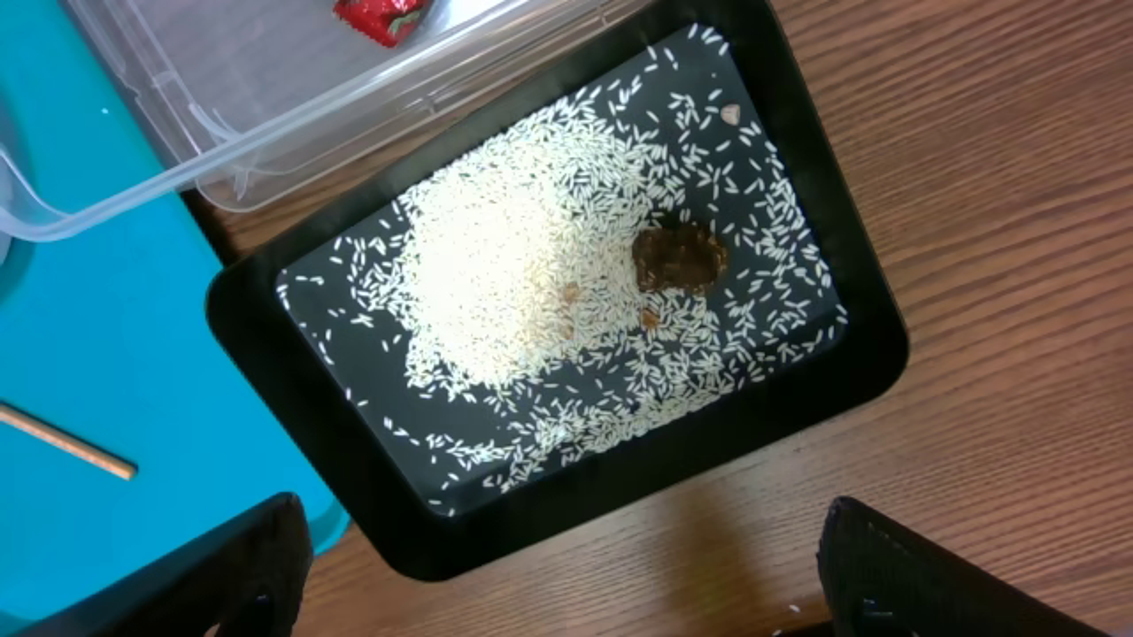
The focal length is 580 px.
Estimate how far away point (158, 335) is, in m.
0.31
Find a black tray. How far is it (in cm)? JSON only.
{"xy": [431, 545], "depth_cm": 31.6}
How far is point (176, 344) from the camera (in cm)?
30.7
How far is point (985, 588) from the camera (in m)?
0.06
